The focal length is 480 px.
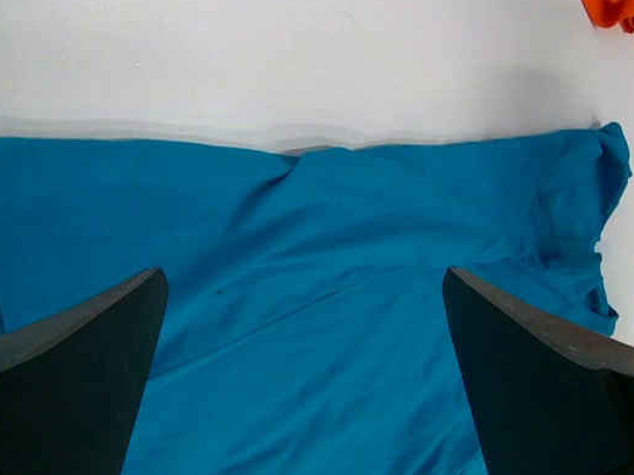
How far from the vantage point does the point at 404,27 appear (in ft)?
1.178

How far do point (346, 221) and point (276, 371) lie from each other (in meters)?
0.112

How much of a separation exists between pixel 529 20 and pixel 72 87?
1.319 ft

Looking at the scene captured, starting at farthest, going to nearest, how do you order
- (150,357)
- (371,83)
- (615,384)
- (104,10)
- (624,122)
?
(624,122) → (371,83) → (104,10) → (150,357) → (615,384)

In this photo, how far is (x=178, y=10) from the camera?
26.6 cm

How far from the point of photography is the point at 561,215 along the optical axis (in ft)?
1.569

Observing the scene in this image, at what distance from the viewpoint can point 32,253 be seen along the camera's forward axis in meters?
0.237

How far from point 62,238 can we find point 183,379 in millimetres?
109

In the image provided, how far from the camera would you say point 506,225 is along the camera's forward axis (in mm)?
433

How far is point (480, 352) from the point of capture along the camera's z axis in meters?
0.122

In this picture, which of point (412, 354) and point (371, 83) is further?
point (412, 354)

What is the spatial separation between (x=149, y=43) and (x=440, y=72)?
0.756ft

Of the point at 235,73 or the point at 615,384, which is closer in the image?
the point at 615,384

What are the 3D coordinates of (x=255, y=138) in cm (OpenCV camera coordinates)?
(-3.9, -6.3, 30.1)

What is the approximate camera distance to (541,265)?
1.524 feet

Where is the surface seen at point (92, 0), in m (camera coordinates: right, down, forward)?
(-0.117, -0.123, 0.241)

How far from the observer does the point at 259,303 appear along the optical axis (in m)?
0.309

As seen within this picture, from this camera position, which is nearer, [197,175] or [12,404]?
[12,404]

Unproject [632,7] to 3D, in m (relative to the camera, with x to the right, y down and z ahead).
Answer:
(0.332, -0.242, 0.498)

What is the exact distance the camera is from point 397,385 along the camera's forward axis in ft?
1.276

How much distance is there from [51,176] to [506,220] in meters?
0.361

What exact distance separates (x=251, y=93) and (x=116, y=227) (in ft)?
0.377

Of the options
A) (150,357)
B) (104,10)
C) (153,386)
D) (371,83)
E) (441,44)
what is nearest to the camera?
(150,357)
